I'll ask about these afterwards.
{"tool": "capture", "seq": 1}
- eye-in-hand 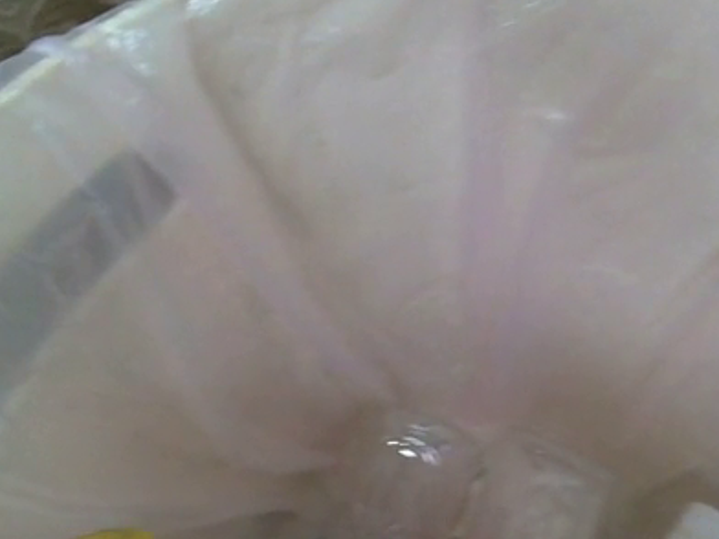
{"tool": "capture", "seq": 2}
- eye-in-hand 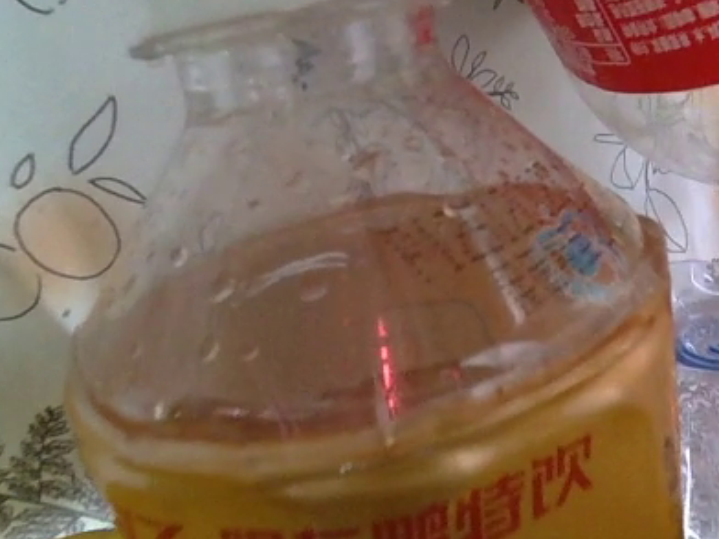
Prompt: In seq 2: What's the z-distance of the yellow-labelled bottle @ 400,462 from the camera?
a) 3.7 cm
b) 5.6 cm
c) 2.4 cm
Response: b) 5.6 cm

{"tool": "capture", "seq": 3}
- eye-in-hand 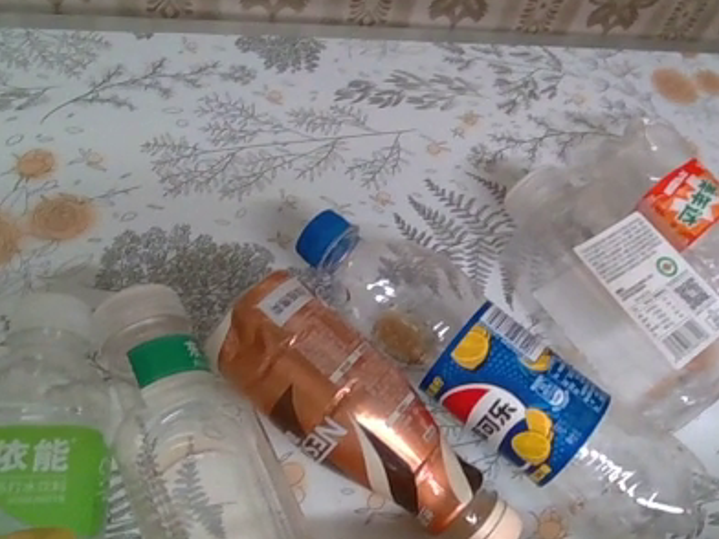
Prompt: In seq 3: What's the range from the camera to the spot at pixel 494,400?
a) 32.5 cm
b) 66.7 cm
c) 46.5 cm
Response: a) 32.5 cm

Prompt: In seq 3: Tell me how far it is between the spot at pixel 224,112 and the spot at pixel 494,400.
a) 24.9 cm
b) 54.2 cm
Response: a) 24.9 cm

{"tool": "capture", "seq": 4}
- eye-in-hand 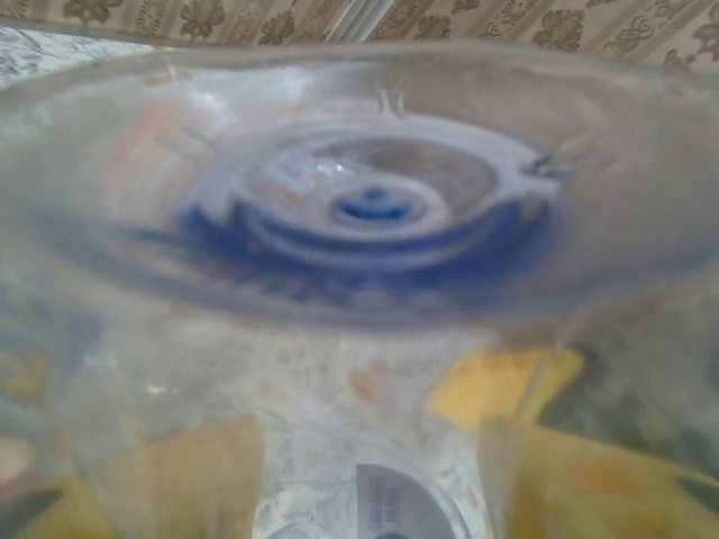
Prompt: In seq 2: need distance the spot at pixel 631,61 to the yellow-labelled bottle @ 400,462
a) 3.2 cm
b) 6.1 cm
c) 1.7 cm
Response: b) 6.1 cm

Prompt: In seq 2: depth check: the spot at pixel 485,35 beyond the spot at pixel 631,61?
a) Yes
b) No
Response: a) Yes

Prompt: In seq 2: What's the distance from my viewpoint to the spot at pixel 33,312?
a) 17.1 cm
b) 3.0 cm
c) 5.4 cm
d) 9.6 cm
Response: d) 9.6 cm

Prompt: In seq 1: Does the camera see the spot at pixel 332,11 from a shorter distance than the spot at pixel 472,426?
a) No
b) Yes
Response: b) Yes

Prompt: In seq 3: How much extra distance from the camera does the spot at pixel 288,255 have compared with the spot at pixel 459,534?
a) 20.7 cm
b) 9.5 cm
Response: b) 9.5 cm

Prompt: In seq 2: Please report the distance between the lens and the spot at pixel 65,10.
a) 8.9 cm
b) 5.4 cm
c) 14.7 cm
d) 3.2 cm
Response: a) 8.9 cm

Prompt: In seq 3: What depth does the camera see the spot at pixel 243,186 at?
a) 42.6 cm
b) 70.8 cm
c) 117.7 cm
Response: a) 42.6 cm

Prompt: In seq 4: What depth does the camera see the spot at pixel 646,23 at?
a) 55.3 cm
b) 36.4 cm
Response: a) 55.3 cm

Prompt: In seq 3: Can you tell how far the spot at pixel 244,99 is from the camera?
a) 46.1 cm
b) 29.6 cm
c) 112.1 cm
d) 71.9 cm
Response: a) 46.1 cm

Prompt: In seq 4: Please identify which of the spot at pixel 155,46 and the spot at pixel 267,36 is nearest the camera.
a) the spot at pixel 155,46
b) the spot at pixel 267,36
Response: a) the spot at pixel 155,46

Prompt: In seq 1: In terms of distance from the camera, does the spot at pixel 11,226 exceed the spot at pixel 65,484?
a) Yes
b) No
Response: b) No

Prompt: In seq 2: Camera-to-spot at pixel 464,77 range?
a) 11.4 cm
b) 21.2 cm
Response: a) 11.4 cm

